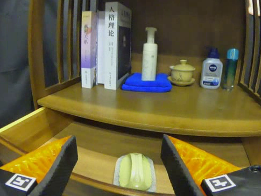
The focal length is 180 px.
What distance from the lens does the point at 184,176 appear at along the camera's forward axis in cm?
9.4

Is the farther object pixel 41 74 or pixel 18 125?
pixel 41 74

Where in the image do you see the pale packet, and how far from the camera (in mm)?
(135, 171), 275 mm

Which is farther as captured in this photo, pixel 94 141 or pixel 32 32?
pixel 94 141

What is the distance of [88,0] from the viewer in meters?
0.485

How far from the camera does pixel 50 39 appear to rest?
89.7 centimetres

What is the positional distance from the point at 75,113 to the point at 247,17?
59.4cm

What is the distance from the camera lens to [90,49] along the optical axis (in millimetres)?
438

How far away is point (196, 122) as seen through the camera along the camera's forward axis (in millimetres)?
304

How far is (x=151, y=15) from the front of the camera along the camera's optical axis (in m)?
0.542

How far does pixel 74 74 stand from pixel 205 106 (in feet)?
1.250

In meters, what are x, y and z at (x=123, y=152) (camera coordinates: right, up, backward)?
(-0.015, -0.143, -0.384)

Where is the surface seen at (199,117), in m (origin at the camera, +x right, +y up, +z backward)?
(0.133, -0.047, -0.321)

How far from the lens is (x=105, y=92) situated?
1.483 ft

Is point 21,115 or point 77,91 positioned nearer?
point 77,91

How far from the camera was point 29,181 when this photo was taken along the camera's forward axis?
72mm

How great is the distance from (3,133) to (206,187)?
1.081 ft

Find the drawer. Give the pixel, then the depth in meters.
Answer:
(98, 159), 0.356 meters

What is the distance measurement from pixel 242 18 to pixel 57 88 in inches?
25.23
